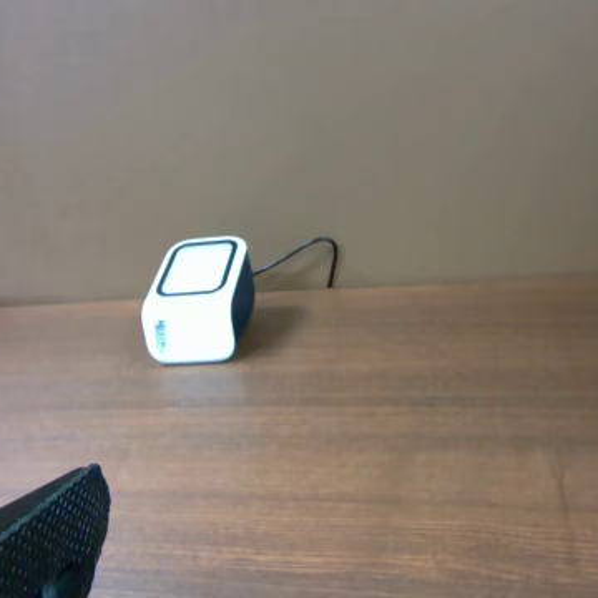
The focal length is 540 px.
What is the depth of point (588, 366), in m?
0.440
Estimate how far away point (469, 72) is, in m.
0.524
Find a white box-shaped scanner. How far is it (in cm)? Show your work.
Pixel: (200, 296)
Endpoints: (145, 299), (253, 299)
Apparent size = 253 - 145 = 108 px
Physical size: about 10.4 cm
Distance = focal length * physical size / apparent size = 540 * 10.4 / 108 = 52.0 cm
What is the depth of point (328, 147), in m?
0.575
